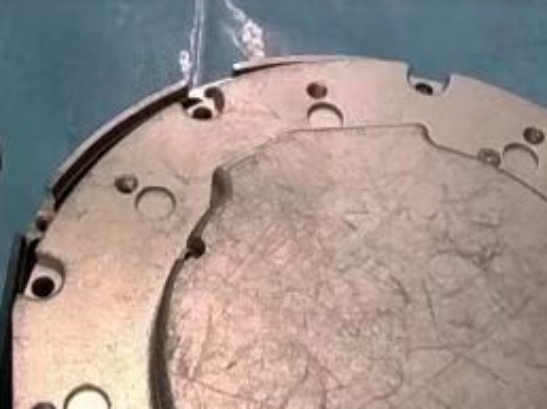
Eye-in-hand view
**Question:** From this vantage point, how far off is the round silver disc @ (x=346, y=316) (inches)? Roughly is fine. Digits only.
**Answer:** 4

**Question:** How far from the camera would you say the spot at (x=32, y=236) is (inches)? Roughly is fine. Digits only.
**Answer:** 4

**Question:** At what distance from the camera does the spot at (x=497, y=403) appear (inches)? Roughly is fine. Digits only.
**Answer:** 4

